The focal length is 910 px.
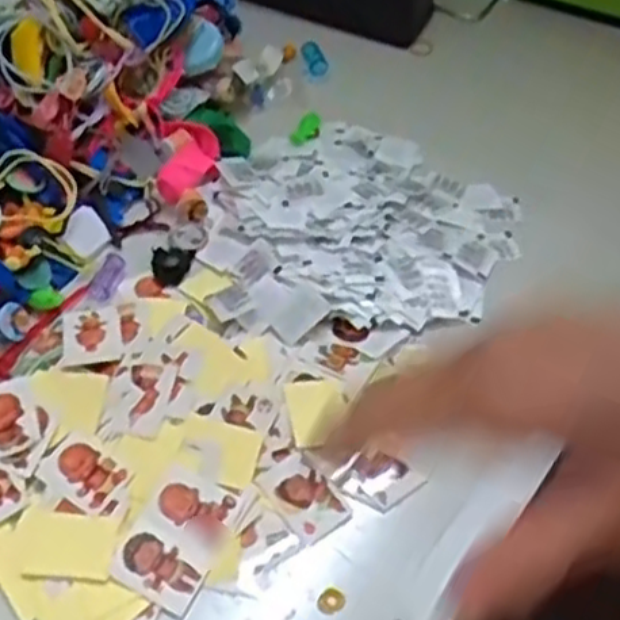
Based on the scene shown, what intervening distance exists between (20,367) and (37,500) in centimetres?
8.2

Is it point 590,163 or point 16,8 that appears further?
point 590,163

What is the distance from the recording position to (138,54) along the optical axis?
22.69 inches

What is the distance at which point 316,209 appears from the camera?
1.821 feet

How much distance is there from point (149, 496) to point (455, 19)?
507 millimetres

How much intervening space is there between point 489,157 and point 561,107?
126 millimetres

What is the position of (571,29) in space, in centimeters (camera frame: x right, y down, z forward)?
(21.7, -23.3, 75.5)

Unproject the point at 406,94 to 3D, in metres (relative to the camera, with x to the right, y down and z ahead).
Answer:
(0.099, -0.220, 0.927)

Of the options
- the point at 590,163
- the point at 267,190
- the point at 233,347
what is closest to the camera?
the point at 233,347

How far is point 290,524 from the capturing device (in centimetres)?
44.0

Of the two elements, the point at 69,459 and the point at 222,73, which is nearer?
the point at 69,459

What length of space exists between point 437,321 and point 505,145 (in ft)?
1.610

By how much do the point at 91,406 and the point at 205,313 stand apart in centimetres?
8.8

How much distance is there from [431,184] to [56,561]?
0.328 metres

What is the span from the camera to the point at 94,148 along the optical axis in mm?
558

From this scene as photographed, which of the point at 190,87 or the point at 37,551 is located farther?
the point at 190,87

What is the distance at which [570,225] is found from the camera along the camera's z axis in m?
1.055

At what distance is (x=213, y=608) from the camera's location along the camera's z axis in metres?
0.412

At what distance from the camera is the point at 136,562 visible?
0.417 m

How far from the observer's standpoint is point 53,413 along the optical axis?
45.8cm

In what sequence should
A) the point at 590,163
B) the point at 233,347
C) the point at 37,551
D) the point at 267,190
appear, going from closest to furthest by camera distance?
the point at 37,551 < the point at 233,347 < the point at 267,190 < the point at 590,163

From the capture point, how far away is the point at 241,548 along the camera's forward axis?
1.408ft

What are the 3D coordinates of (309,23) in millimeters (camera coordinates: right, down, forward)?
(0, -230, 722)
